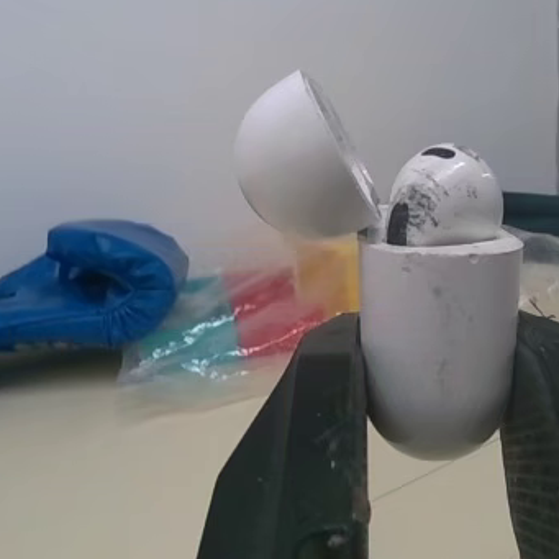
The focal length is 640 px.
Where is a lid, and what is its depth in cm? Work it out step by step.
Pixel: (304, 179)
Edge pixels: (260, 98), (333, 235)
Span in pixels = sqrt((333 - 260)^2 + (235 - 98)^2) = 155 px
Physical span: about 2.0 cm
Depth = focal length * physical span / span in pixels = 640 * 2.0 / 155 = 8.3 cm
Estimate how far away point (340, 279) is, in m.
0.554
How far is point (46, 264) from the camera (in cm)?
56.5
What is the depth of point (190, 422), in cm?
38.9
